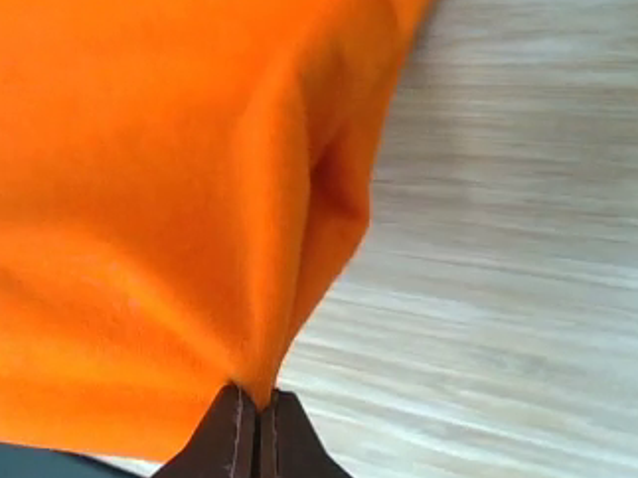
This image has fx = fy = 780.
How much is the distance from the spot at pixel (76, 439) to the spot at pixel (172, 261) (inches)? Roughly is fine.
Roughly 2 inches.

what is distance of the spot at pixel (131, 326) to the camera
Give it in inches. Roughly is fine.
Roughly 7 inches.

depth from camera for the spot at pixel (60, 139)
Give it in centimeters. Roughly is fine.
Roughly 21 centimeters.

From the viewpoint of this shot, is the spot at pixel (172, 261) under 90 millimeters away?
No.

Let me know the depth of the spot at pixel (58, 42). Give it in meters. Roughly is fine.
Roughly 0.21 meters.

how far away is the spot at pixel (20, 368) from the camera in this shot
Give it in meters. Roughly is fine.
Roughly 0.18 meters.

